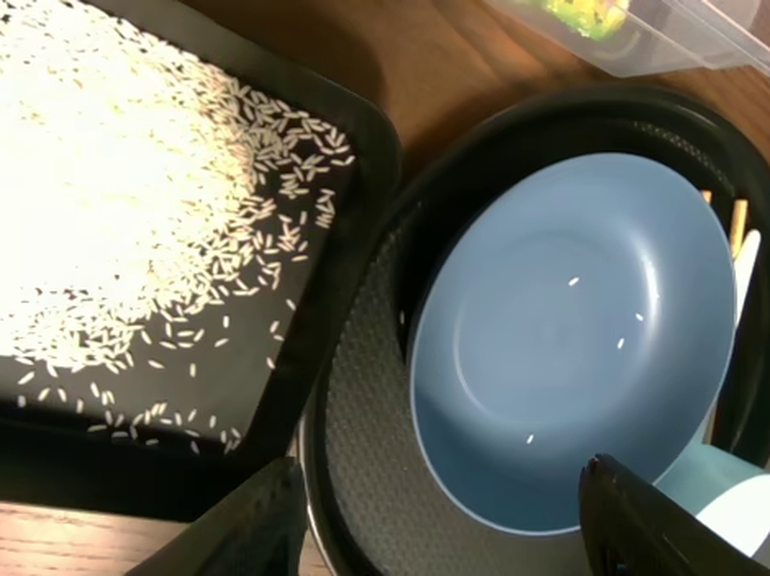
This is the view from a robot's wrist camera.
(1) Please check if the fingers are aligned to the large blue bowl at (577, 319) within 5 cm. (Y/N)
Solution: N
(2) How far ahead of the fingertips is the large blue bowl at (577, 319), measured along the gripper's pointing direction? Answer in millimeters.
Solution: Roughly 208 mm.
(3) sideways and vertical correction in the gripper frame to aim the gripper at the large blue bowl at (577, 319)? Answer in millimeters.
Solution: Right by 79 mm; down by 80 mm.
